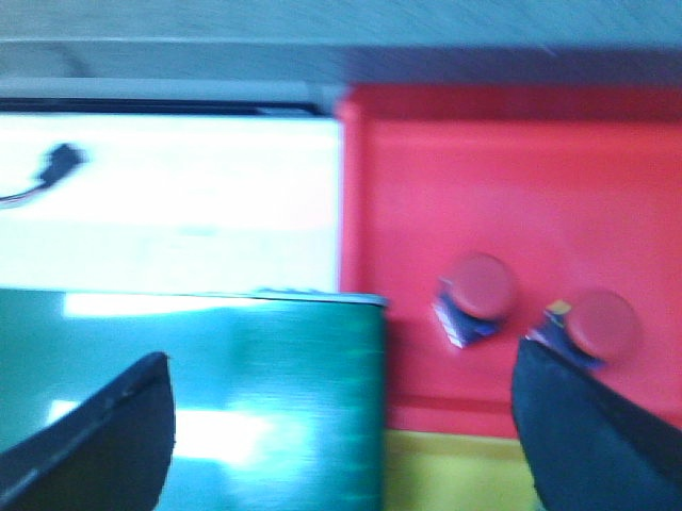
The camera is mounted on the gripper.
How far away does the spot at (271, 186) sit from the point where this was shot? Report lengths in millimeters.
412
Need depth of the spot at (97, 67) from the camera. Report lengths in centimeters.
38.6
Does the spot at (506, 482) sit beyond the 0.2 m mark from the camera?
Yes
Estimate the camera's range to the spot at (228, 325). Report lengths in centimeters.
30.4
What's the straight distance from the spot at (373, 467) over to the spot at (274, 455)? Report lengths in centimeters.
5.2
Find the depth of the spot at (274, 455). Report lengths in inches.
11.0
